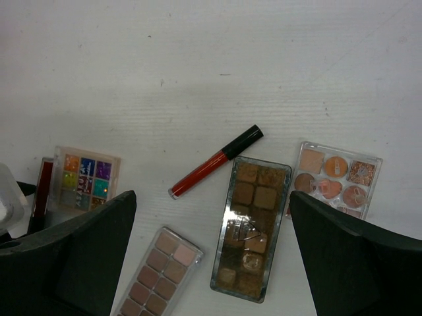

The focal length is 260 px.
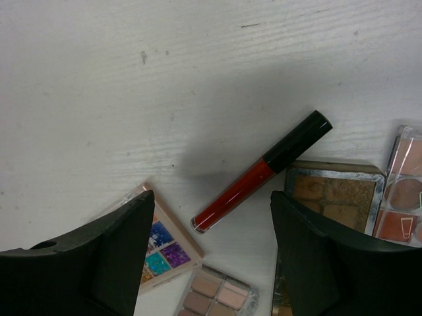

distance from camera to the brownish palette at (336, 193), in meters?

About 0.15 m

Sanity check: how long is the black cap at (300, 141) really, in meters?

About 0.04 m

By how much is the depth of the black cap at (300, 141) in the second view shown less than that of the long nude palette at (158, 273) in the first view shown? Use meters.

0.12 m

